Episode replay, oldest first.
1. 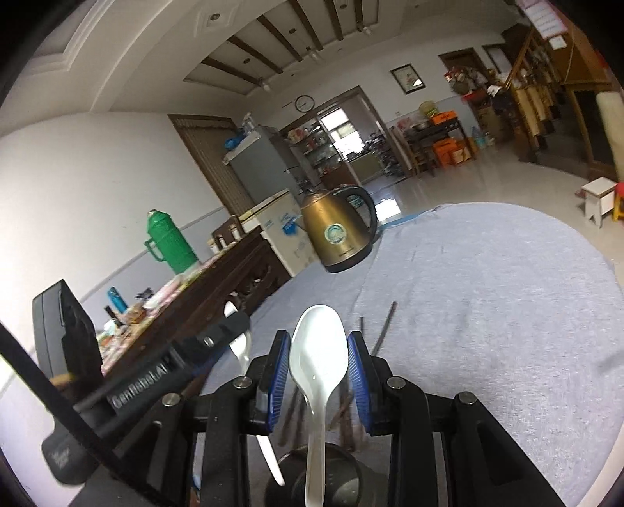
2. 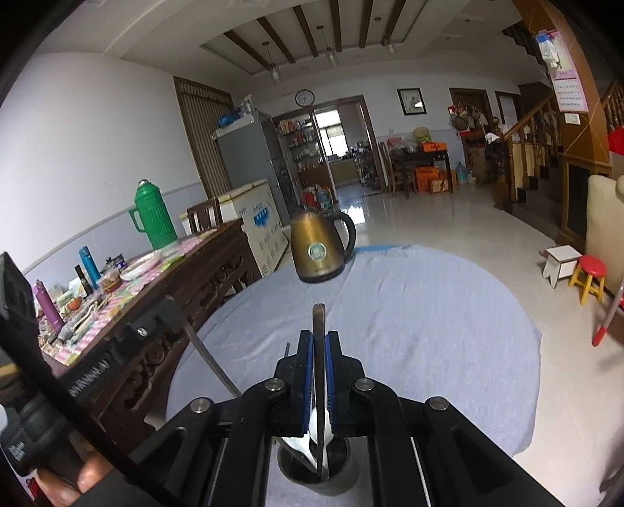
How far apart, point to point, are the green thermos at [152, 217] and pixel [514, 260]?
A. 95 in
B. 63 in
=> A
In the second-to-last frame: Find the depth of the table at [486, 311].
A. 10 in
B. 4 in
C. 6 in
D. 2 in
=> A
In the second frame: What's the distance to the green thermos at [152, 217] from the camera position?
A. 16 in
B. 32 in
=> B
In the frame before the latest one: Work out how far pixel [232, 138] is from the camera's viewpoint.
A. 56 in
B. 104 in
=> B
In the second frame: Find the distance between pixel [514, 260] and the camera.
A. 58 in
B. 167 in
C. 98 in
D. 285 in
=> A
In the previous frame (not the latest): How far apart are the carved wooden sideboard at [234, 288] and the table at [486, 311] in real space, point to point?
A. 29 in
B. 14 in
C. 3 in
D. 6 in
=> A
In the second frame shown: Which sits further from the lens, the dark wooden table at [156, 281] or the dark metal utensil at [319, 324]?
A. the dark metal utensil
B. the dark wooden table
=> B
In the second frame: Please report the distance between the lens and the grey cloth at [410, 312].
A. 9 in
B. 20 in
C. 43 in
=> B
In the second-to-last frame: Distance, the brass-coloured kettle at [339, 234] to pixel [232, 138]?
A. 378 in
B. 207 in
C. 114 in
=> C
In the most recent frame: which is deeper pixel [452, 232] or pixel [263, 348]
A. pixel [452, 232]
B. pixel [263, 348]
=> A
